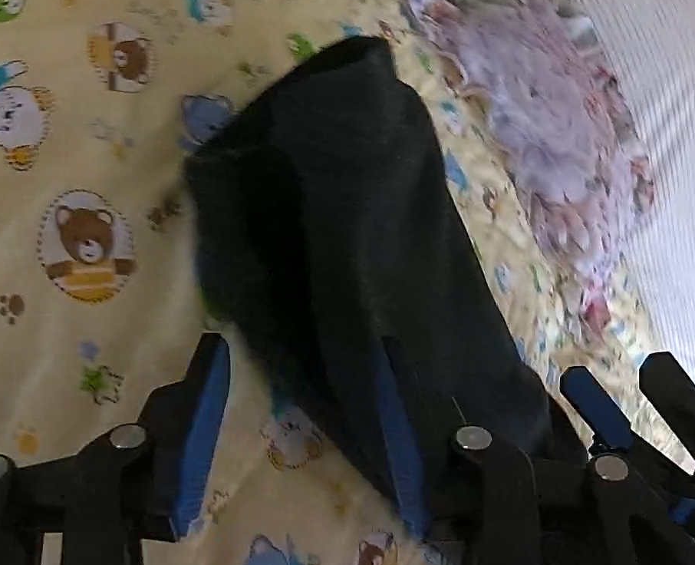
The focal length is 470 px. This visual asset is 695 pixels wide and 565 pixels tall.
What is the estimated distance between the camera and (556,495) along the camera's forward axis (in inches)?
2.94

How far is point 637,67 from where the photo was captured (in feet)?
1.700

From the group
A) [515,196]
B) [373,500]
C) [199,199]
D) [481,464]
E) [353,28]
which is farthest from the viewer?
[515,196]

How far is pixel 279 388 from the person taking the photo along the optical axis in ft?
0.533

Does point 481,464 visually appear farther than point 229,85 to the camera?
No

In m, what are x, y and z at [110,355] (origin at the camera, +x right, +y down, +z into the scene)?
(-0.065, 0.022, 0.118)

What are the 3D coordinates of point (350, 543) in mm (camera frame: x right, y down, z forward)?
(4, 106, 171)

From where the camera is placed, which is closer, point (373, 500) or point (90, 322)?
point (90, 322)

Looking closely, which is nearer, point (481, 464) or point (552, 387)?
point (481, 464)

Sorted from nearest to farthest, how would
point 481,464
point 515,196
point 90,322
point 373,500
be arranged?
point 481,464
point 90,322
point 373,500
point 515,196

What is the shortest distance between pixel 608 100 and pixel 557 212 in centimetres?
23.4

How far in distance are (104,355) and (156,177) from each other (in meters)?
0.063

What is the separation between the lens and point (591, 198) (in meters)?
0.491

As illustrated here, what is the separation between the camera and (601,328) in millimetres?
579

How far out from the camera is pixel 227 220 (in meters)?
0.155

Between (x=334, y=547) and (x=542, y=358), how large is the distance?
30.5cm

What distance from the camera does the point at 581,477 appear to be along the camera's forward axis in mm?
78

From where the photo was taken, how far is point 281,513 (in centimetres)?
15.0

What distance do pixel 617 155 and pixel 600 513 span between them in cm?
60.6

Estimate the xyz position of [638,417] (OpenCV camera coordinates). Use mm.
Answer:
(502, 244, 681)

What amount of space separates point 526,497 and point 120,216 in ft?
0.424

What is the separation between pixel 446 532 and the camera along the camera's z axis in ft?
0.241

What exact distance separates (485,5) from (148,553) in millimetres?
554
